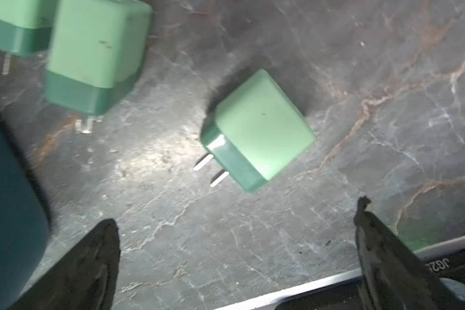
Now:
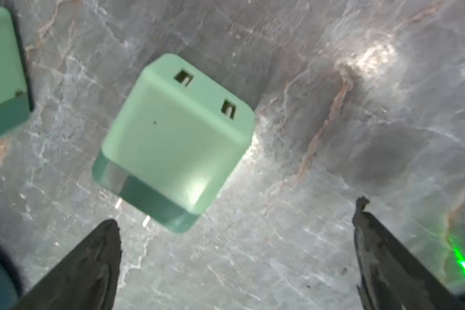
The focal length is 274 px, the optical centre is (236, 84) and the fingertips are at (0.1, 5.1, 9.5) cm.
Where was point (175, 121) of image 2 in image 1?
[277, 117]
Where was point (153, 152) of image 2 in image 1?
[254, 134]
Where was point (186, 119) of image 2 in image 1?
[284, 117]
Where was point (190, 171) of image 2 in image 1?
[273, 152]
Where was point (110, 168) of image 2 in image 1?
[220, 137]
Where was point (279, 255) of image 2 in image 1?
[288, 226]
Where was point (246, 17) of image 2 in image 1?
[317, 59]
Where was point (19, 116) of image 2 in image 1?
[130, 86]
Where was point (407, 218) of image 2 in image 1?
[377, 209]
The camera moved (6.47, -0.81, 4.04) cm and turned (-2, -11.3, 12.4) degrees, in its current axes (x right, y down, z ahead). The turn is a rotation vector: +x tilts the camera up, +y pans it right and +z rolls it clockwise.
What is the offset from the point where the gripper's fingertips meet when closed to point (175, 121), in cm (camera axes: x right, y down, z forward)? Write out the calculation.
Same point in image 1: (277, 117)
Lens distortion: small
With the camera's turn undone = (277, 117) rotated by (2, 11.3, -12.4) degrees = (340, 93)
Shift in x = 340 − 175 = 165 px
Pixels from centre = 340 − 236 = 104 px
Depth = (focal length × move right − pixels from centre × move ahead) / shift = (274 × 6.47 − 104 × 4.04) / 165 = (1772.78 − 420.16) / 165 = 1352.62 / 165 = 8.2 cm
Right of the camera = (x − centre x) × depth / focal length = (175 − 236) × 8.2 / 274 = -1.8 cm
Down from the camera = (y − centre y) × depth / focal length = (121 − 84) × 8.2 / 274 = 1.1 cm
Offset = (right, down, depth) − fingertips = (-1.8, 1.1, 8.2) − (0.1, 5.1, 9.5) = (-1.9, -4.0, -1.3) cm
Would the fingertips close on that exact spot? no
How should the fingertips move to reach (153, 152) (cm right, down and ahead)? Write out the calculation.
Same point in image 1: (254, 134)
Lens distortion: small
With the camera's turn undone = (254, 134) rotated by (2, 11.3, -12.4) degrees = (319, 115)
Shift in x = 319 − 153 = 166 px
Pixels from centre = 319 − 236 = 83 px
Depth = (focal length × move right − pixels from centre × move ahead) / shift = (274 × 6.47 − 83 × 4.04) / 166 = (1772.78 − 335.32) / 166 = 1437.46 / 166 = 8.7 cm
Right of the camera ≈ -2.6 cm
Down from the camera ≈ 2.0 cm
Offset = (right, down, depth) − fingertips = (-2.6, 2.0, 8.7) − (0.1, 5.1, 9.5) = (-2.7, -3.1, -0.8) cm
Would the fingertips close on that exact spot? no
